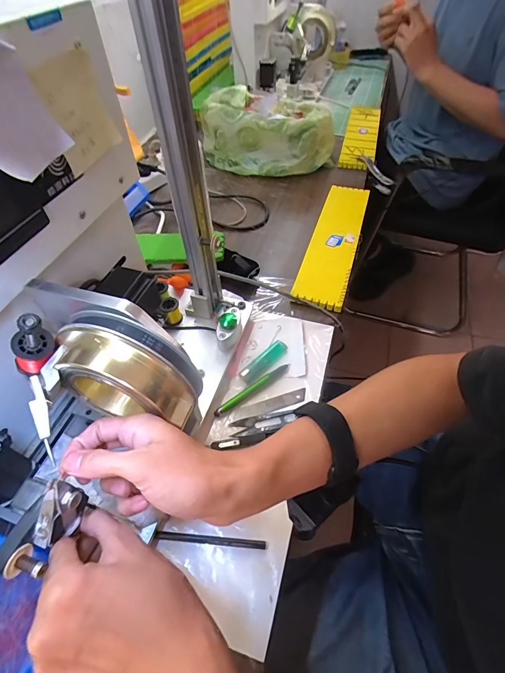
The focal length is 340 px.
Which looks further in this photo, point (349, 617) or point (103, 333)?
point (349, 617)

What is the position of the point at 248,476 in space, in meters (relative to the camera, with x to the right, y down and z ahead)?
(-0.003, 0.095, 0.228)

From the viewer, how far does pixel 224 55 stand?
1.01 meters

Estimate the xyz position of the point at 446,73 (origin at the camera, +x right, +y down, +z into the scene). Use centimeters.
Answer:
(41.2, -56.0, 71.8)

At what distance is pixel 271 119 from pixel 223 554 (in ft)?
2.54

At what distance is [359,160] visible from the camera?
75.5 cm

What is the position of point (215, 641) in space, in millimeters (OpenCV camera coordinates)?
(-23, 186, 206)

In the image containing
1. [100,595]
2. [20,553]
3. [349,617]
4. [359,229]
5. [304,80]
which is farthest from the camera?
[304,80]

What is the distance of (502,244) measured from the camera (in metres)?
1.01

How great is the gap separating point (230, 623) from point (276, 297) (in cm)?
39.4

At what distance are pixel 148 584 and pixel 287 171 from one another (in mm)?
758

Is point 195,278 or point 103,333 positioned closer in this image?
point 103,333

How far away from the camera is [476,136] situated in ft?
2.61

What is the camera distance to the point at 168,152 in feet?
1.04

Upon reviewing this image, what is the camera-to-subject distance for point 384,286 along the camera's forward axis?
1.28 meters

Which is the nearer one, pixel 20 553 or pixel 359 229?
pixel 20 553

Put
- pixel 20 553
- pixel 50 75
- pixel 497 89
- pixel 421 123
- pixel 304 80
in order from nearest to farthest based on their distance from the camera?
pixel 20 553 < pixel 50 75 < pixel 497 89 < pixel 421 123 < pixel 304 80

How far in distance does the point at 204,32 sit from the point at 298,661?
4.633 feet

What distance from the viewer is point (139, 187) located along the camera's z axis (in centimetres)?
67.8

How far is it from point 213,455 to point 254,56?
110.1 cm

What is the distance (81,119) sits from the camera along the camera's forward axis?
0.973 feet

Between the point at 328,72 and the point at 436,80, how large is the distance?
412mm

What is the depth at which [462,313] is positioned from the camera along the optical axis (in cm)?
112.4
